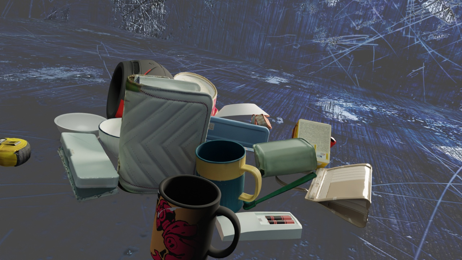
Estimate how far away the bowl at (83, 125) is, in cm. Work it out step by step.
Edge pixels: (54, 119), (98, 126)
Actual size ≈ 9.9 cm
Apparent size = √((98 - 54)² + (126 - 119)²) = 45 px
Focal length ≈ 330 px
Depth = focal length · actual size / apparent size = 330 · 9.9 / 45 = 72.6 cm
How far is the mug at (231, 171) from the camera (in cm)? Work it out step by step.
Edge pixels: (206, 141), (249, 202)
Actual size ≈ 12.6 cm
Apparent size = √((249 - 206)² + (202 - 141)²) = 75 px
Depth = focal length · actual size / apparent size = 330 · 12.6 / 75 = 55.4 cm
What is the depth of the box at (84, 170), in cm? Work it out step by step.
Edge pixels: (75, 132), (100, 197)
Actual size ≈ 12.6 cm
Apparent size = √((100 - 75)² + (197 - 132)²) = 70 px
Depth = focal length · actual size / apparent size = 330 · 12.6 / 70 = 59.4 cm
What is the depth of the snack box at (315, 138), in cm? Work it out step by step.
Edge pixels: (317, 122), (318, 168)
Actual size ≈ 11.4 cm
Apparent size = √((318 - 317)² + (168 - 122)²) = 46 px
Depth = focal length · actual size / apparent size = 330 · 11.4 / 46 = 81.8 cm
